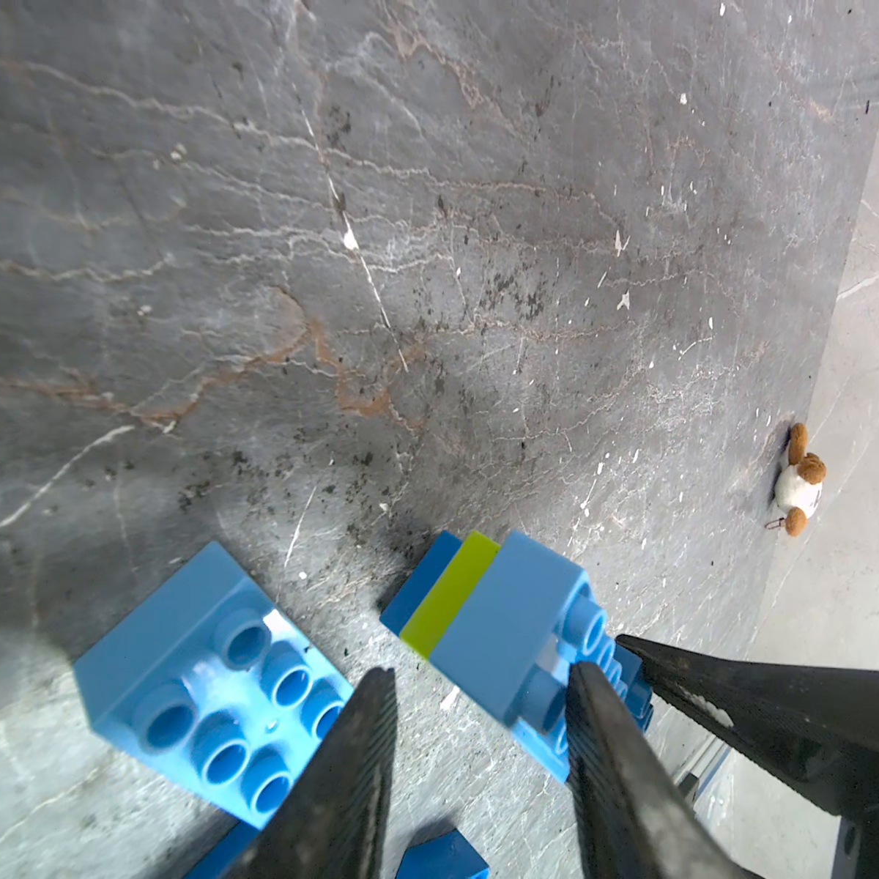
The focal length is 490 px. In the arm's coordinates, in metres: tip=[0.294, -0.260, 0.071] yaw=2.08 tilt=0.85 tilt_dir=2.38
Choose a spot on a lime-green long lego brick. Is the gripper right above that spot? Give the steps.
Lime-green long lego brick: pixel (435, 614)
Spot straight below the gripper: (326, 585)
Offset right in the picture ≈ 0.020 m
Offset up in the picture ≈ -0.009 m
Picture right, in the arm's axes = (cos(yaw), sin(yaw)) = (cos(2.08), sin(2.08)) = (-0.487, 0.873)
Picture up, in the arm's axes = (-sin(yaw), cos(yaw)) = (-0.873, -0.487)
Move = offset right × picture right + offset up × picture up = 0.020 × (-0.487, 0.873) + (-0.009) × (-0.873, -0.487) = (-0.002, 0.022) m
Target = tip + move = (0.294, -0.260) + (-0.002, 0.022) = (0.292, -0.238) m
Distance to move = √((-0.002)² + 0.022²) = 0.022 m
Lined up (within 0.02 m)? 0.022 ≥ 0.02, so no
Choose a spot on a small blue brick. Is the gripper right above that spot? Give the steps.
Small blue brick: pixel (445, 547)
Spot straight below the gripper: (326, 585)
Offset right in the picture ≈ 0.038 m
Offset up in the picture ≈ -0.002 m
Picture right, in the arm's axes = (cos(yaw), sin(yaw)) = (cos(2.08), sin(2.08)) = (-0.487, 0.873)
Picture up, in the arm's axes = (-sin(yaw), cos(yaw)) = (-0.873, -0.487)
Move = offset right × picture right + offset up × picture up = 0.038 × (-0.487, 0.873) + (-0.002) × (-0.873, -0.487) = (-0.017, 0.034) m
Target = tip + move = (0.294, -0.260) + (-0.017, 0.034) = (0.277, -0.226) m
Distance to move = √((-0.017)² + 0.034²) = 0.038 m
Lined up (within 0.02 m)? 0.038 ≥ 0.02, so no
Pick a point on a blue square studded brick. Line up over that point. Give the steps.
Blue square studded brick: pixel (211, 691)
Spot straight below the gripper: (326, 585)
Offset right in the picture ≈ -0.035 m
Offset up in the picture ≈ 0.001 m
Picture right, in the arm's axes = (cos(yaw), sin(yaw)) = (cos(2.08), sin(2.08)) = (-0.487, 0.873)
Picture up, in the arm's axes = (-sin(yaw), cos(yaw)) = (-0.873, -0.487)
Move = offset right × picture right + offset up × picture up = -0.035 × (-0.487, 0.873) + 0.001 × (-0.873, -0.487) = (0.016, -0.031) m
Target = tip + move = (0.294, -0.260) + (0.016, -0.031) = (0.310, -0.291) m
Distance to move = √(0.016² + (-0.031)²) = 0.035 m
Lined up to begin with (within 0.02 m)? 0.035 ≥ 0.02, so no
